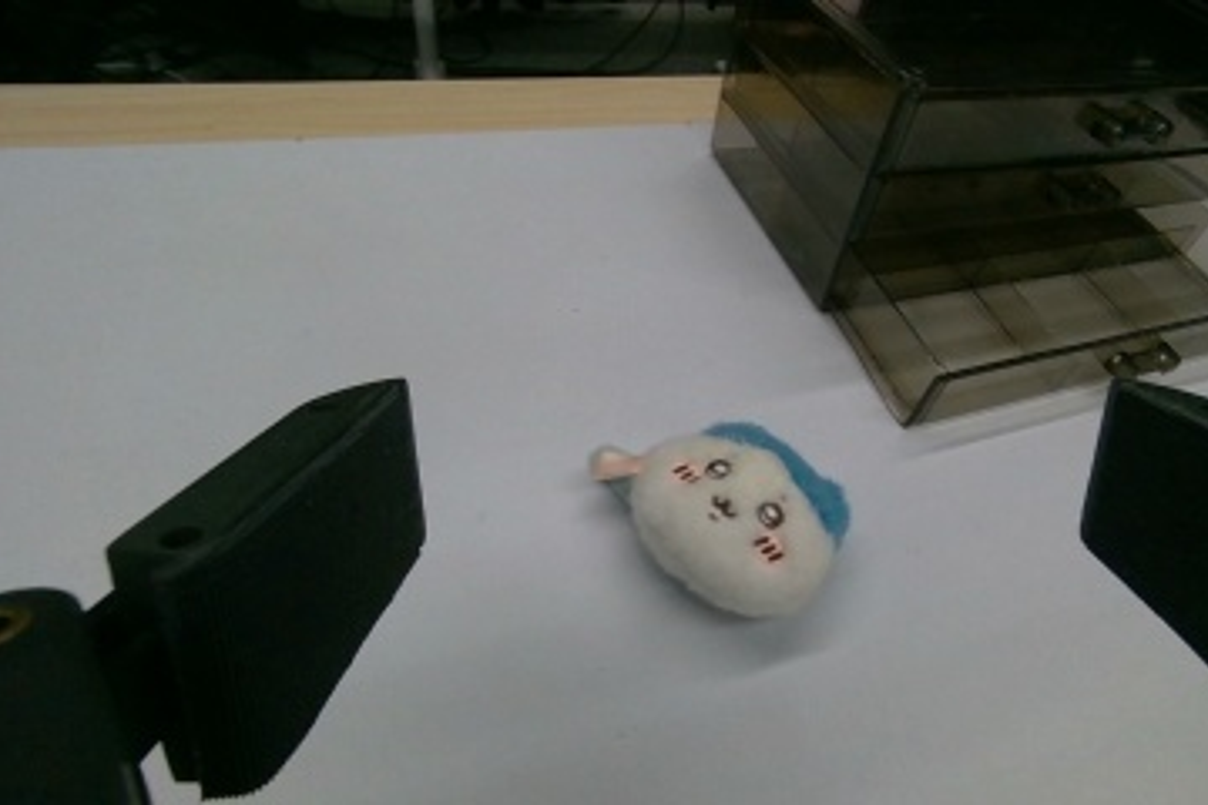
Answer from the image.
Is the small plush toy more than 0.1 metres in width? No
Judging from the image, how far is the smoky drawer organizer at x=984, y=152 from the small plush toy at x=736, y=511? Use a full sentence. Taking depth into account, the smoky drawer organizer at x=984, y=152 and the small plush toy at x=736, y=511 are 0.177 metres apart.
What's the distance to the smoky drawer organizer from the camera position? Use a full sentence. The smoky drawer organizer has a depth from the camera of 0.280 metres.
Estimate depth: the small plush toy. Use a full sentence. The distance from the camera to the small plush toy is 0.206 metres.
